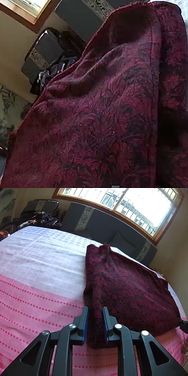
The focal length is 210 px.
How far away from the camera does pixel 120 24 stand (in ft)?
0.750

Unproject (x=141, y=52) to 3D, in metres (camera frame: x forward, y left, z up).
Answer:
(0.179, -0.040, 0.037)

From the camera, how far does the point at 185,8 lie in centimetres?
26.8

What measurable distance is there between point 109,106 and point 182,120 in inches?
2.25

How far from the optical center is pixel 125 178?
0.357 feet

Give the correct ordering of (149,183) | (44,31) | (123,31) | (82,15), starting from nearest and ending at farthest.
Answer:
1. (149,183)
2. (123,31)
3. (82,15)
4. (44,31)

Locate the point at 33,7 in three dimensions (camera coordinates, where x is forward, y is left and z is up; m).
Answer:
(1.785, 0.563, 0.796)

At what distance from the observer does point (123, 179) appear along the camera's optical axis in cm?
11.0

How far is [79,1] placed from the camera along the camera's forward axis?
1.302 m

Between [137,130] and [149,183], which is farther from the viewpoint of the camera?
[137,130]

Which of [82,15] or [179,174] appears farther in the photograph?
[82,15]

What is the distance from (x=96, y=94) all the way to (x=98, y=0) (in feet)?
3.934

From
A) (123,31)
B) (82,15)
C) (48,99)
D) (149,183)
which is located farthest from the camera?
(82,15)

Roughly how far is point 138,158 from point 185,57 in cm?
10.9

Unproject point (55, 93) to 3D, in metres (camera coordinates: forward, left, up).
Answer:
(0.291, 0.053, 0.002)

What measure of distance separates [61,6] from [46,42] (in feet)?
1.161

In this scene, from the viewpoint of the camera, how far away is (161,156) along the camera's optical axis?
122mm

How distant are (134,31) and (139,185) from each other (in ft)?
0.534

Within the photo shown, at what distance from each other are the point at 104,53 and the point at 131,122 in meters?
0.138

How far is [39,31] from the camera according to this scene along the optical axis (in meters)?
1.755

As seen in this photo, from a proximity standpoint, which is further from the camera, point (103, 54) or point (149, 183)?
point (103, 54)

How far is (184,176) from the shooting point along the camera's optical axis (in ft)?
0.356

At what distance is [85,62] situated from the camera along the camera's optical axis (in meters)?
0.266
